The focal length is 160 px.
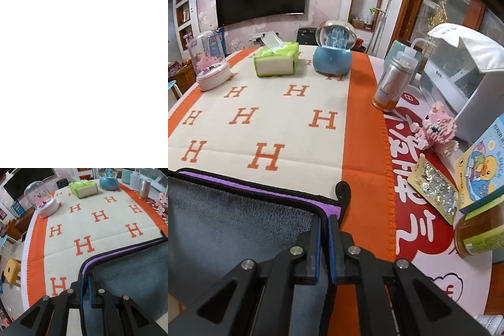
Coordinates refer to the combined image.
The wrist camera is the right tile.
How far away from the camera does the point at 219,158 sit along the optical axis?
0.193 meters

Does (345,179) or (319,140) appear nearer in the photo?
(345,179)

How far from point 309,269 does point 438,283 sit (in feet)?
0.733

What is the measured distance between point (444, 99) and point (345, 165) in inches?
12.41

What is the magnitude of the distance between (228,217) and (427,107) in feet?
1.637

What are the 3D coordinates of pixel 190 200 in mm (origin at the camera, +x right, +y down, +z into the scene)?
(-199, 41, 146)

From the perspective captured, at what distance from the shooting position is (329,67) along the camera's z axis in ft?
1.086

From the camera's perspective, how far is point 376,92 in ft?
0.955

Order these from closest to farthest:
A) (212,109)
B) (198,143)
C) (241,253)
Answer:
(241,253)
(198,143)
(212,109)

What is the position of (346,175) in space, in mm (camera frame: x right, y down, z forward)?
(14, 10, 213)

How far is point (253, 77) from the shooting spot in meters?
0.320

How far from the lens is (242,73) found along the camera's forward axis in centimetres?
33.2

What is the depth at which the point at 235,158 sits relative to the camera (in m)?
0.198

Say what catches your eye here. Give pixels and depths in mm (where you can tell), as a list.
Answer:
- bottle (491, 227)
- green tissue box (276, 59): 287 mm
- blue snow globe (333, 51): 302 mm
- metal can (393, 82): 251 mm
- duck box (491, 160)

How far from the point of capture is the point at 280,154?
214 millimetres

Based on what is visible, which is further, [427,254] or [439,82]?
[439,82]

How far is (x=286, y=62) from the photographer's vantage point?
299 mm

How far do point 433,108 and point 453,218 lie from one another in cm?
19.3
